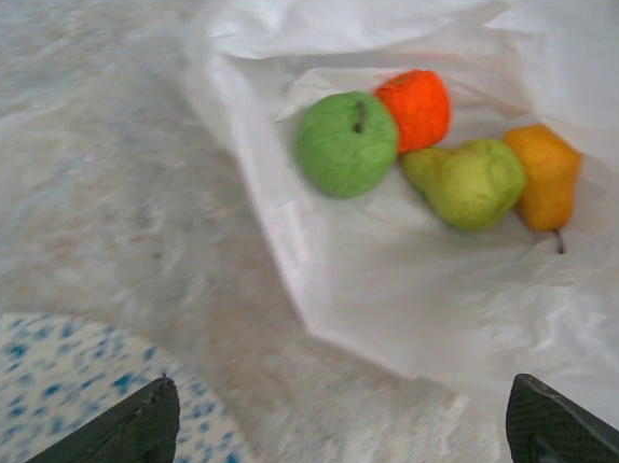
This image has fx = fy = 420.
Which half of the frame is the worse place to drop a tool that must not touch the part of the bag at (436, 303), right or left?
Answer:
right
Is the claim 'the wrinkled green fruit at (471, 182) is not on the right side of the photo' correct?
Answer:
no
